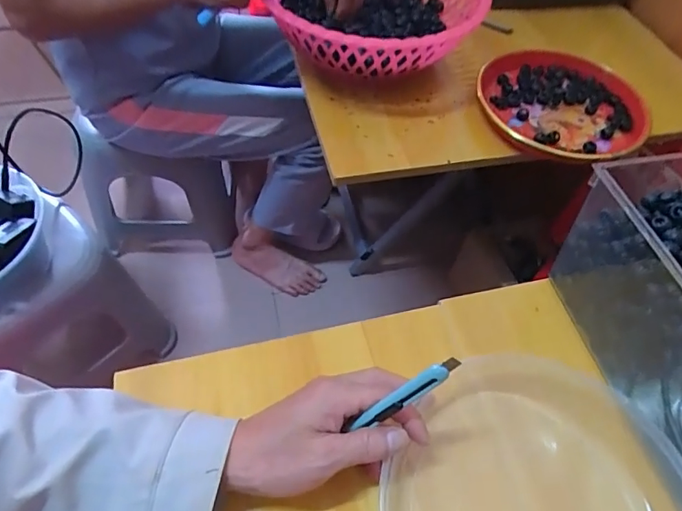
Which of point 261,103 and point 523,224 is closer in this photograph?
point 261,103

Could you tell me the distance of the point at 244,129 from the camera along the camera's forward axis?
0.769m

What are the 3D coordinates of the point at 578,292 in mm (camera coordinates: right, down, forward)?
(225, 35, 459)

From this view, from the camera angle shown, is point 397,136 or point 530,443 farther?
point 397,136

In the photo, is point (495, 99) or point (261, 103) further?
point (261, 103)

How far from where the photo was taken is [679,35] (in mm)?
747

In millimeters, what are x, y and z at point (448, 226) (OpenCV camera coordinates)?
(229, -62, 1031)

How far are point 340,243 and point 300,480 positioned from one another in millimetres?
860

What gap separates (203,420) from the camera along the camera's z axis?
13.48 inches

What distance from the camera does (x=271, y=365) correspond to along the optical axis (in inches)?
17.12

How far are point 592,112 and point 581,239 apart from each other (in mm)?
319

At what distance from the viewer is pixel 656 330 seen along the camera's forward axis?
1.219 ft

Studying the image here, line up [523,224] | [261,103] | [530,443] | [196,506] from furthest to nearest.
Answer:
1. [523,224]
2. [261,103]
3. [530,443]
4. [196,506]

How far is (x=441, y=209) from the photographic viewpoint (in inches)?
38.87

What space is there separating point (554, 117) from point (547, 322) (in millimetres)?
319

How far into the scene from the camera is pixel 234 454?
322 mm

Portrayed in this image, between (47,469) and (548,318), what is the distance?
43.8cm

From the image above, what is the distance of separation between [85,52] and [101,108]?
3.49 inches

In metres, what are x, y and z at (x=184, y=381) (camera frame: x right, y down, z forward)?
(-0.136, 0.110, 0.420)

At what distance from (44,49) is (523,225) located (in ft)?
4.099

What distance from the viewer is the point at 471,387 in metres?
0.417

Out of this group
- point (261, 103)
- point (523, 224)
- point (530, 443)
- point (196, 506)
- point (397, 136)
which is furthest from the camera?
point (523, 224)

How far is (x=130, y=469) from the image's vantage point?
0.305 meters
